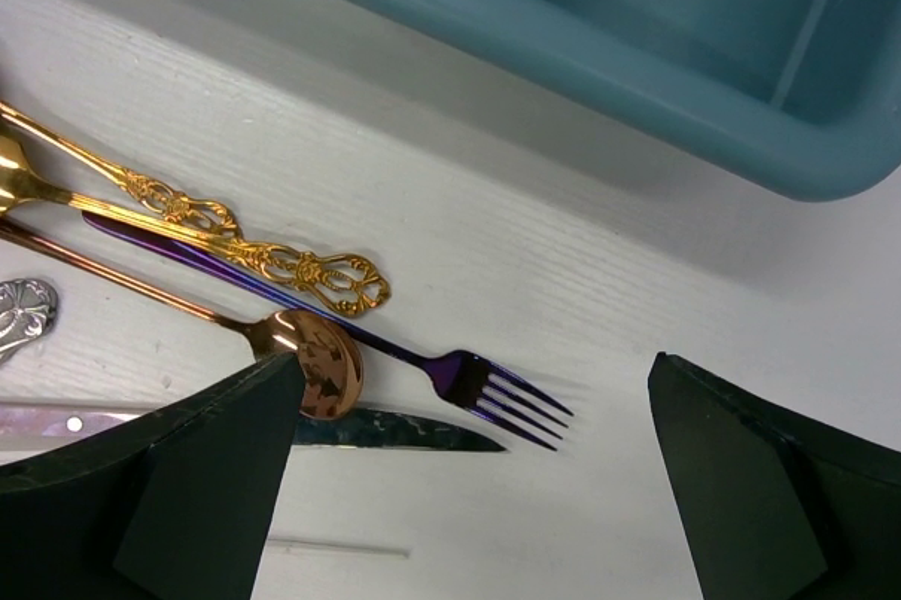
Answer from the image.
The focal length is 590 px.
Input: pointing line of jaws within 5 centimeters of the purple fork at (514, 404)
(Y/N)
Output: N
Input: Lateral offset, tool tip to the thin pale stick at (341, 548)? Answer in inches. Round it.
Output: left by 2 inches
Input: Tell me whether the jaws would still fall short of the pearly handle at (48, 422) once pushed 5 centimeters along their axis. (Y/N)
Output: N
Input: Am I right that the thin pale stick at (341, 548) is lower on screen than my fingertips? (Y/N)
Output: Y
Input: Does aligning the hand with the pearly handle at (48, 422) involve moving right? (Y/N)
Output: N
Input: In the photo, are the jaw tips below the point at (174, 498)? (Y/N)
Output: N
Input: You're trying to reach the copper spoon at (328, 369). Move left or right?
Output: left
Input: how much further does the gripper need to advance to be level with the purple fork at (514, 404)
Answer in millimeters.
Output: about 45 millimeters
